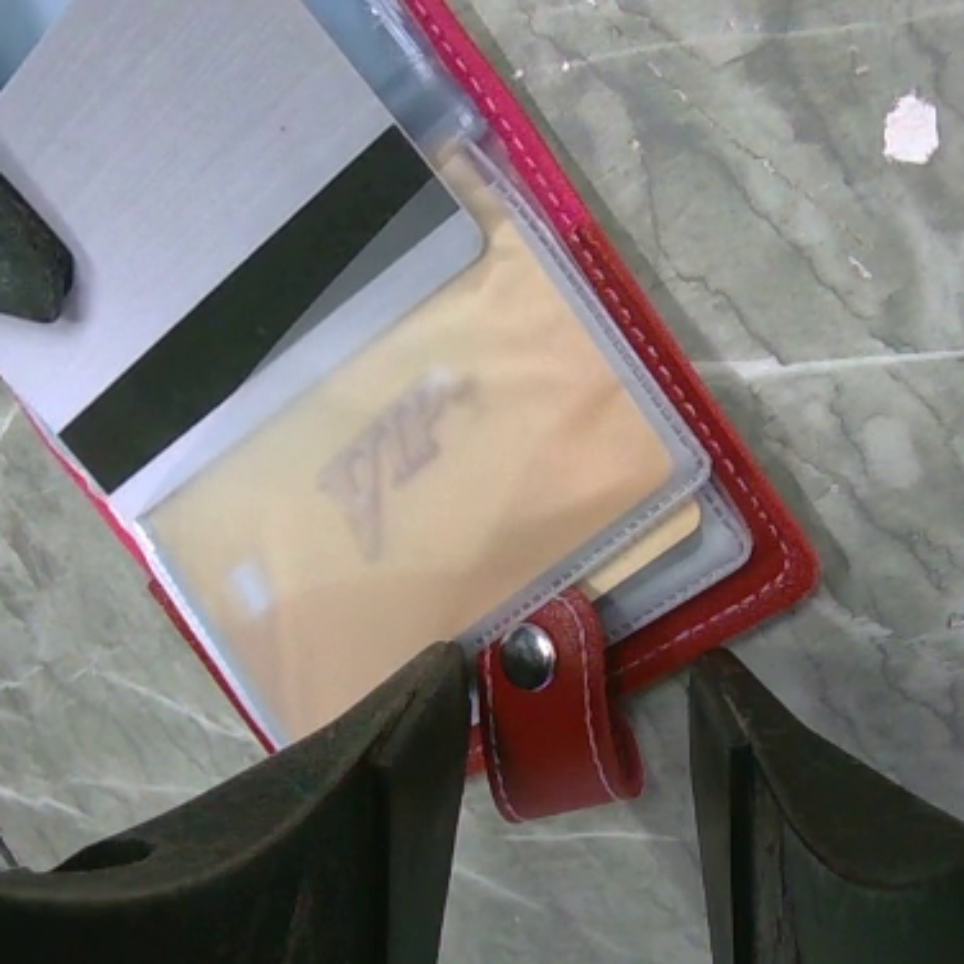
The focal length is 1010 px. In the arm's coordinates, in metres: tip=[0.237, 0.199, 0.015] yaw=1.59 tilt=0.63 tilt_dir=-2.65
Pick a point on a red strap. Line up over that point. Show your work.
Red strap: pixel (560, 747)
Going straight down, the gripper lands at: (595, 655)
Offset right in the image ≈ -0.001 m
Offset up in the image ≈ -0.009 m
Image right, in the arm's axes = (cos(yaw), sin(yaw)) = (cos(1.59), sin(1.59)) = (-0.019, 1.000)
Image up, in the arm's axes = (-sin(yaw), cos(yaw)) = (-1.000, -0.019)
Move = offset right × image right + offset up × image up = -0.001 × (-0.019, 1.000) + (-0.009) × (-1.000, -0.019) = (0.009, -0.001) m
Goal = tip + move = (0.237, 0.199) + (0.009, -0.001) = (0.246, 0.198) m
Distance to move = √(0.009² + (-0.001)²) = 0.009 m
Lined up already (within 0.02 m)? 0.009 < 0.02, so yes
